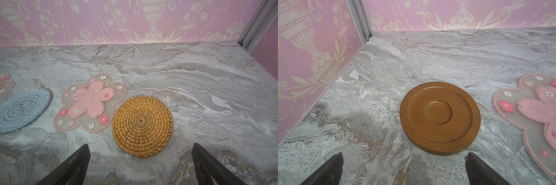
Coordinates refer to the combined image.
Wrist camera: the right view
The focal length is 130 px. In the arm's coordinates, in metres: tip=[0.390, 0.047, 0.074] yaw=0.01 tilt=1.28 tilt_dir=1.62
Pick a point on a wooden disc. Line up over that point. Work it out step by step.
Wooden disc: pixel (439, 117)
Spot straight below the gripper: (410, 182)
Error right in the image ≈ 0.047 m
Error up in the image ≈ 0.072 m
Image right, in the arm's axes = (cos(yaw), sin(yaw)) = (cos(0.01), sin(0.01)) = (1.000, 0.010)
Image up, in the arm's axes = (-sin(yaw), cos(yaw)) = (-0.010, 1.000)
Move = error right * image right + error up * image up = 0.047 * (1.000, 0.010) + 0.072 * (-0.010, 1.000) = (0.046, 0.072) m
New position = tip + move = (0.390, 0.047) + (0.046, 0.072) = (0.436, 0.119) m
Distance to move = sqrt(0.046^2 + 0.072^2) = 0.085 m
Lined up before moving (within 0.02 m)? 0.085 >= 0.02, so no
